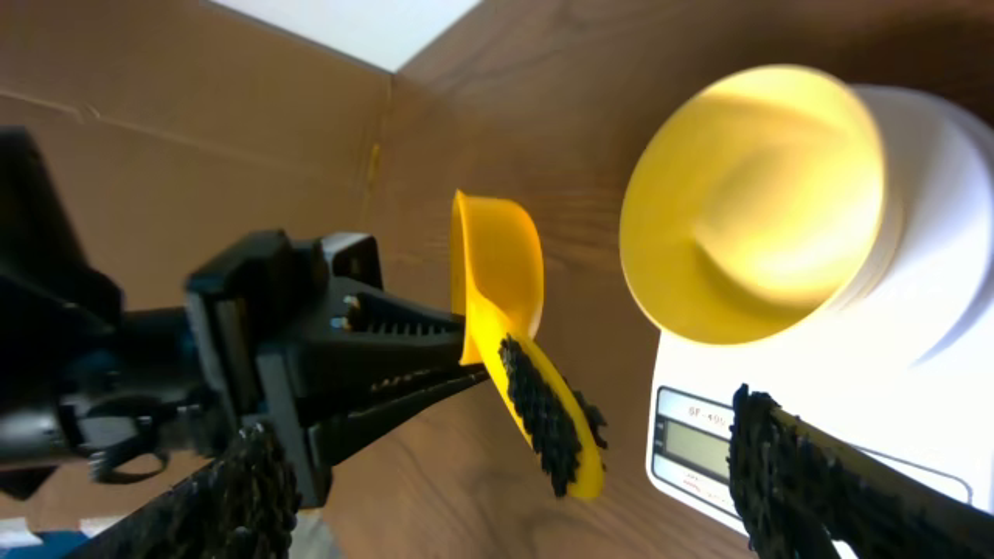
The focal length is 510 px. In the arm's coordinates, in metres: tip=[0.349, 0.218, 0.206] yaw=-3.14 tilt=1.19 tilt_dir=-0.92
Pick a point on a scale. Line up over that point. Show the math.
Scale: at (881, 374)
Where the gripper would land: (542, 464)
Gap right in the image ≈ 0.005 m
Gap up in the image ≈ 0.038 m
Image right, in the arm's axes = (cos(yaw), sin(yaw)) = (cos(-3.14), sin(-3.14)) = (-1.000, -0.002)
Image up, in the arm's axes = (-sin(yaw), cos(yaw)) = (0.002, -1.000)
Move = gap right · image right + gap up · image up = 0.005 · (-1.000, -0.002) + 0.038 · (0.002, -1.000) = (-0.005, -0.038) m
Goal = tip + move = (0.349, 0.218) + (-0.005, -0.038) = (0.344, 0.180) m
Length of the move = √((-0.005)² + (-0.038)²) = 0.038 m
Lined up before the move (within 0.02 m)? 0.038 ≥ 0.02, so no
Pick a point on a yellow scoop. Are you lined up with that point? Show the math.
Yellow scoop: at (499, 274)
Where the gripper would land: (542, 464)
Gap right in the image ≈ -0.048 m
Gap up in the image ≈ 0.064 m
Image right, in the arm's axes = (cos(yaw), sin(yaw)) = (cos(-3.14), sin(-3.14)) = (-1.000, -0.002)
Image up, in the arm's axes = (-sin(yaw), cos(yaw)) = (0.002, -1.000)
Move = gap right · image right + gap up · image up = -0.048 · (-1.000, -0.002) + 0.064 · (0.002, -1.000) = (0.048, -0.064) m
Goal = tip + move = (0.349, 0.218) + (0.048, -0.064) = (0.397, 0.154) m
Length of the move = √(0.048² + (-0.064)²) = 0.080 m
Lined up (within 0.02 m)? 0.080 ≥ 0.02, so no
